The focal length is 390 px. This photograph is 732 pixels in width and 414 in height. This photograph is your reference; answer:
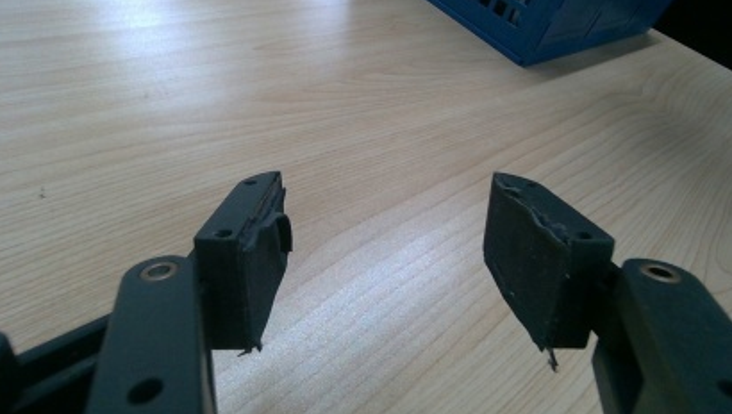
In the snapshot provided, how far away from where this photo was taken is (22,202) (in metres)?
0.164

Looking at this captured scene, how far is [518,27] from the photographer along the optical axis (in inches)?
12.82

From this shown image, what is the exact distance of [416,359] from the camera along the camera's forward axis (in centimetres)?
15.7

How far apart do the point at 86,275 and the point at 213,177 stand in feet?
0.225

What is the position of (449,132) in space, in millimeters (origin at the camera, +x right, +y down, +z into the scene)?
(54, -49, 255)

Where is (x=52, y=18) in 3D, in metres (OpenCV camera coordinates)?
(-0.204, -0.123, 0.249)

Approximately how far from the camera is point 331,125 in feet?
0.775

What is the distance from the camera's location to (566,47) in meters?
0.358

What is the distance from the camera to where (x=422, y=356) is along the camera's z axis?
15.8 cm

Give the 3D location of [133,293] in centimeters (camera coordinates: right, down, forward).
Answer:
(-4.1, 1.5, 6.7)

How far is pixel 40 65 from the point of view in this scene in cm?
21.9

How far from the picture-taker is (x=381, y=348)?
156mm

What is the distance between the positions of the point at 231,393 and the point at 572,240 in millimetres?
123

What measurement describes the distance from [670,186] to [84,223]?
34.8 cm

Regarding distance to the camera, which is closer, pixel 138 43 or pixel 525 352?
pixel 525 352

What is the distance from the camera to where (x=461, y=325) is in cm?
17.0

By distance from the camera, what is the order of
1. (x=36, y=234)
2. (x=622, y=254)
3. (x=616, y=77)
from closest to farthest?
(x=36, y=234) < (x=622, y=254) < (x=616, y=77)

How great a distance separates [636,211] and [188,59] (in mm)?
302

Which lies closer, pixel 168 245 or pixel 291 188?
pixel 168 245

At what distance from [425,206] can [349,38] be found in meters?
0.171

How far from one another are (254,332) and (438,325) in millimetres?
104

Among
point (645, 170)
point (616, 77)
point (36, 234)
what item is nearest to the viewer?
point (36, 234)

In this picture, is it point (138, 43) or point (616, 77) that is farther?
point (616, 77)
